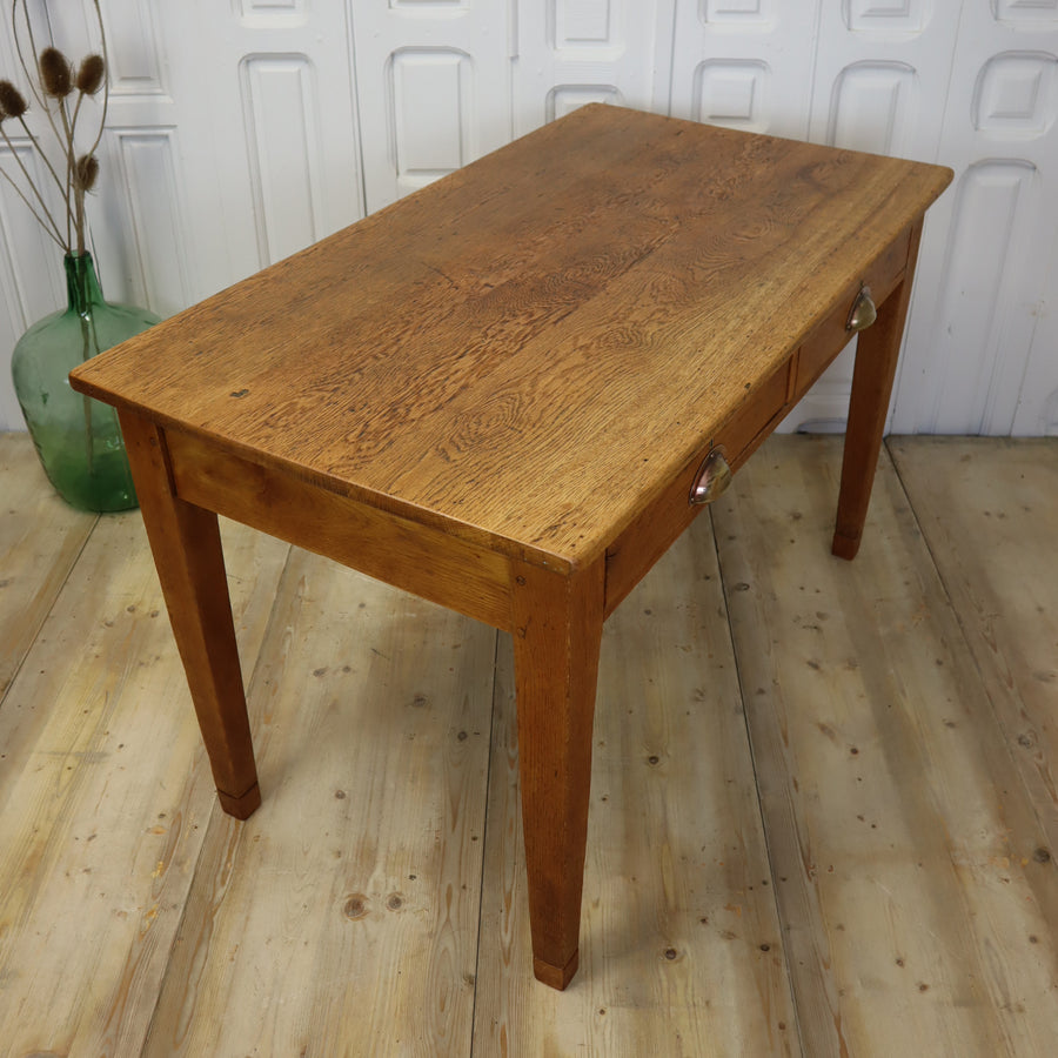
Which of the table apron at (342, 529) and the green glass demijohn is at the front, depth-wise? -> table apron
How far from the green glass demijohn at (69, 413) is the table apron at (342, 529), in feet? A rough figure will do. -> 5
